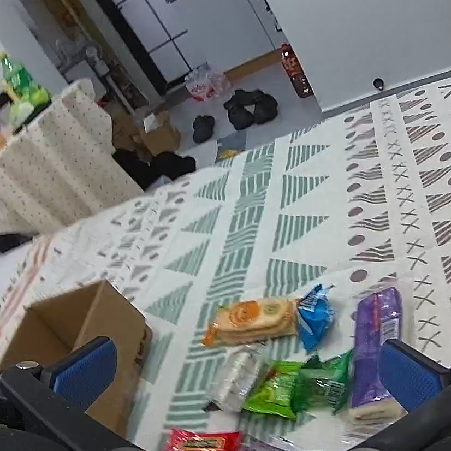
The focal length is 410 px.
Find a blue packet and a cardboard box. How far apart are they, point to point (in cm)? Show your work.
Blue packet: pixel (315, 315), depth: about 34.5 cm
Cardboard box: pixel (54, 327), depth: about 49.2 cm
Offset in the image plane: about 31.9 cm
Depth offset = 49.2 - 34.5 = 14.7 cm
Total distance = sqrt(offset in the image plane^2 + depth offset^2) = sqrt(31.9^2 + 14.7^2) = 35.1 cm
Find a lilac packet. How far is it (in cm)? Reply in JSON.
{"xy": [379, 312], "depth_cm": 31.2}
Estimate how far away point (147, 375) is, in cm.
42.3
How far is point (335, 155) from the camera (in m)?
0.558
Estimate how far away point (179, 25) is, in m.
2.959
